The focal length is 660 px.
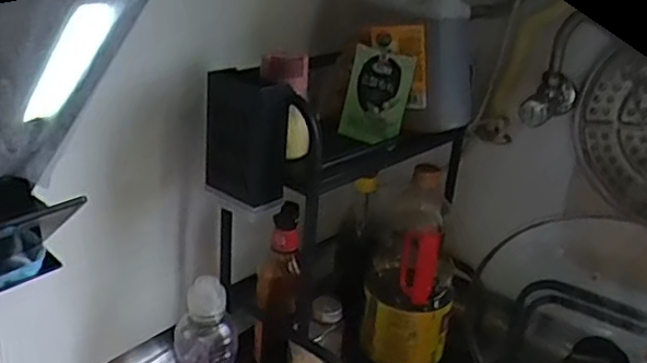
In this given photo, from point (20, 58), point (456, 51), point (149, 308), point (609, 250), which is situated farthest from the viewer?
point (609, 250)

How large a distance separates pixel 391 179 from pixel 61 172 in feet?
1.364

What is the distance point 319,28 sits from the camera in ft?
2.926

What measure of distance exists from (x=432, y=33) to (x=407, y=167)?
0.191 meters

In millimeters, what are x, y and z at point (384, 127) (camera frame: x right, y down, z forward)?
(72, -65, 786)

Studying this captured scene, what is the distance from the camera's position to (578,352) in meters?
0.743

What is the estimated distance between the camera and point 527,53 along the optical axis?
0.827 meters

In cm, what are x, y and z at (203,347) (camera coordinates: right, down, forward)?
(-13.5, 18.7, 74.4)

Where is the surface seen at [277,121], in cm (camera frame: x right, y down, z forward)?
(-4.7, -6.0, 66.3)

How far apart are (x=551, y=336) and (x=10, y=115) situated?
867mm

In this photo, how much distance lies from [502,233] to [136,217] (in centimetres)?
49.3

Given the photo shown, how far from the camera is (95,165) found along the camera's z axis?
73.0 cm

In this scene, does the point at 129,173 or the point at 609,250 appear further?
the point at 609,250

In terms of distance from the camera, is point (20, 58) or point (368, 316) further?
point (368, 316)

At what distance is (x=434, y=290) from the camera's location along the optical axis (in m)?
0.885

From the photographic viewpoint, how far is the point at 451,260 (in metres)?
0.909

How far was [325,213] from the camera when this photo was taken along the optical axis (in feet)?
3.167

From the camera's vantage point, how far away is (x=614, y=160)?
0.827 meters

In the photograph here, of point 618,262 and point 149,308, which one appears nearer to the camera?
point 149,308

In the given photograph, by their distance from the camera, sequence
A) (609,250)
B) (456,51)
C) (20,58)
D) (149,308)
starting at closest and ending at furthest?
(20,58) → (456,51) → (149,308) → (609,250)

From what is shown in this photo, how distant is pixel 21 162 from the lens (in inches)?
18.15

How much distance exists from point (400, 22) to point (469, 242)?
0.345 metres

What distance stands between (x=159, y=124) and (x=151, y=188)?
76 millimetres
